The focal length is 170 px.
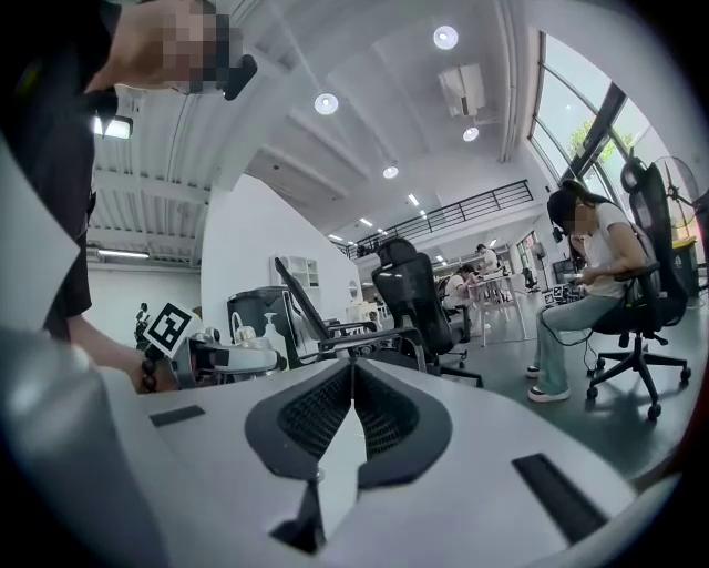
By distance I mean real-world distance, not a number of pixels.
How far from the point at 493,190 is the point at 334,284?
5.653 metres

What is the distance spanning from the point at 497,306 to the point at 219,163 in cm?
365.1

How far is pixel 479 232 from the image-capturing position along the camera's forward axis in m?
4.397

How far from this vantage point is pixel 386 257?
108.4cm

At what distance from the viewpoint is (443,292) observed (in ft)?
7.738

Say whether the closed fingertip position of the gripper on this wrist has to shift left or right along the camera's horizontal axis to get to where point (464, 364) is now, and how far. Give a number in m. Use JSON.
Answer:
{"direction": "right", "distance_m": 1.026}

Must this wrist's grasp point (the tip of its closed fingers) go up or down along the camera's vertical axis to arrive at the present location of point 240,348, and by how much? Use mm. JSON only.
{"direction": "down", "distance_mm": 26}

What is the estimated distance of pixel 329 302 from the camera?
12.214 ft

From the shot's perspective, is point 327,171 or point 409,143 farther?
point 327,171

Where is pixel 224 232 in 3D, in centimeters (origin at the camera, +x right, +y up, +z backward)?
(-147.6, 54.6, -158.4)

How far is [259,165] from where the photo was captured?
14.848 ft

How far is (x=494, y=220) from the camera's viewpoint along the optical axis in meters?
4.040

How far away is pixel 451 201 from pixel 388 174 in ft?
7.555

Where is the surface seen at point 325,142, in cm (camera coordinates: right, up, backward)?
(-91.6, 430.5, -432.4)

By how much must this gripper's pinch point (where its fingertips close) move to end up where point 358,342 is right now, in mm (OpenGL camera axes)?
(19, -146, -415)

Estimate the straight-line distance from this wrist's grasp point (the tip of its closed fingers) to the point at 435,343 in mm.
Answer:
1022

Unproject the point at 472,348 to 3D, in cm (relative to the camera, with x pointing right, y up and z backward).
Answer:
(131.8, -76.4, -157.2)

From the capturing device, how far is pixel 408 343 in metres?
1.041

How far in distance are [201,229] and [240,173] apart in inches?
63.18

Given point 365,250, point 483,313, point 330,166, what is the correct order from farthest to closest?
point 365,250, point 330,166, point 483,313

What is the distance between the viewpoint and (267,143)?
13.179 feet

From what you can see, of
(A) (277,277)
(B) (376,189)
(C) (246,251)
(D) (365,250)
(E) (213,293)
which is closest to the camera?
(E) (213,293)

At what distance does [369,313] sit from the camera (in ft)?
14.453

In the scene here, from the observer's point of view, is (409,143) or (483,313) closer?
(483,313)

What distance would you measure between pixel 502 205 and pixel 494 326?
4295 mm

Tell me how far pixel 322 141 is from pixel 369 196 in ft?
8.679

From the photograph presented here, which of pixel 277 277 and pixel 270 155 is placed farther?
pixel 270 155
